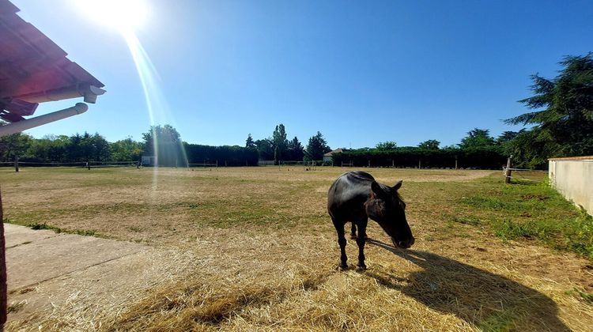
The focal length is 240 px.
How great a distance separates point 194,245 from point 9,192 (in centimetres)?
1472

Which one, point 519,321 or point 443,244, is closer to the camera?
point 519,321

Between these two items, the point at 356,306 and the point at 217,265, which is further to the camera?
the point at 217,265

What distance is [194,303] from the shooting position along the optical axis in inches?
106

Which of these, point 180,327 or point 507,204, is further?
point 507,204

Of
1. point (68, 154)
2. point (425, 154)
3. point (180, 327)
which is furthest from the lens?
point (68, 154)

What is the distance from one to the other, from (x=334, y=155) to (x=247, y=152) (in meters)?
23.0

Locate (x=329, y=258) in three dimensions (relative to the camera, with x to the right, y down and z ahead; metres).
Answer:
(0.56, 1.57, 4.10)

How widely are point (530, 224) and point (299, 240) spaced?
228 inches

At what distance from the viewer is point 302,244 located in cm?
483

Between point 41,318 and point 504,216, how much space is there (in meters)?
9.84

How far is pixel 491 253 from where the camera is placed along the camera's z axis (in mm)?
4324

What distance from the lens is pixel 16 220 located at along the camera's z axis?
256 inches

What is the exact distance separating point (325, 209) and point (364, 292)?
5225 millimetres

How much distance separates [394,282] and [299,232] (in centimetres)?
267

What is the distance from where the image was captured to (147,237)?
5270 mm

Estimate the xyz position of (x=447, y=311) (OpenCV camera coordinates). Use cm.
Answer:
(163, 157, 260)

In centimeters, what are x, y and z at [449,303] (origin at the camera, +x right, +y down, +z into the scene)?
(174, 157, 274)

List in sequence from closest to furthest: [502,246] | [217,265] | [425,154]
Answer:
[217,265] → [502,246] → [425,154]

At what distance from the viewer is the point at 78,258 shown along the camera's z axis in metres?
3.96

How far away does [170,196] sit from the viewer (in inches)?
445

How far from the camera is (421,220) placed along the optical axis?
6.81 meters

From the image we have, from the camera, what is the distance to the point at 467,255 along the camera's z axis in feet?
13.9
